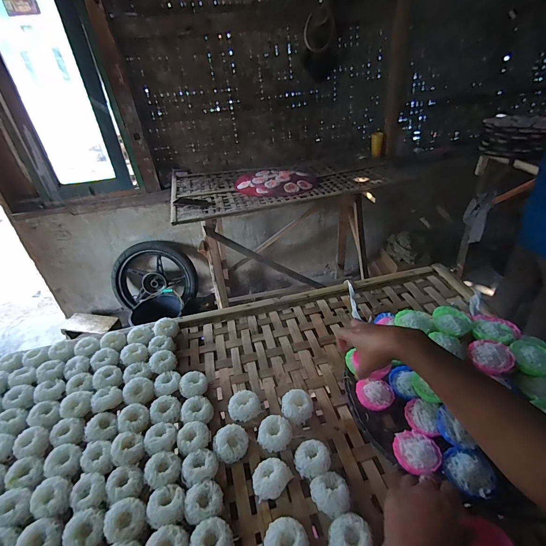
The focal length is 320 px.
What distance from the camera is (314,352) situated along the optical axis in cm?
65.4

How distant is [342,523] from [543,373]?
377 millimetres

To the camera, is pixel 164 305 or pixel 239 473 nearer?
pixel 239 473

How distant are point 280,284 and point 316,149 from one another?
3.245 feet

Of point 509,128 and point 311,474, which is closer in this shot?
point 311,474

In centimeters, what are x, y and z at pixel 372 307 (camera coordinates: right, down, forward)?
(23.1, 8.1, 74.9)

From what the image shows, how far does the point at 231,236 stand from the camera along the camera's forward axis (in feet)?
7.367

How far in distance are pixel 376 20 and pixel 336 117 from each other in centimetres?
52.1

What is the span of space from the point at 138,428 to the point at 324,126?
201.2 centimetres

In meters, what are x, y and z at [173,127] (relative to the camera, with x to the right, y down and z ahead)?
(-0.605, -0.880, 1.942)

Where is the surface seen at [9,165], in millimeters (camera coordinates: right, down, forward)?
(-1519, -621, 1846)

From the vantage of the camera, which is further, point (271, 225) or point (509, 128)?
point (271, 225)

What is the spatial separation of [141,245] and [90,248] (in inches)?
13.26

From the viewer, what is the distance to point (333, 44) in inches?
70.75

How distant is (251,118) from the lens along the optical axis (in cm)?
196.4

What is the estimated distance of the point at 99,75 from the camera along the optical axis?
1.679 meters

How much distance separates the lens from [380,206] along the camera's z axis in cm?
235.7

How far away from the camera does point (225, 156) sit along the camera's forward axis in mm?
2066

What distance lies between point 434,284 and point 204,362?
1.904ft

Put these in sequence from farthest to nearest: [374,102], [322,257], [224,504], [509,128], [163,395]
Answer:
[322,257], [374,102], [509,128], [163,395], [224,504]

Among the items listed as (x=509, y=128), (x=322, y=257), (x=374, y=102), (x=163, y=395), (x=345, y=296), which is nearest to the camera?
(x=163, y=395)

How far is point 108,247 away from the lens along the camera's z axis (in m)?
2.126

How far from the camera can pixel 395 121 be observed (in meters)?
2.093
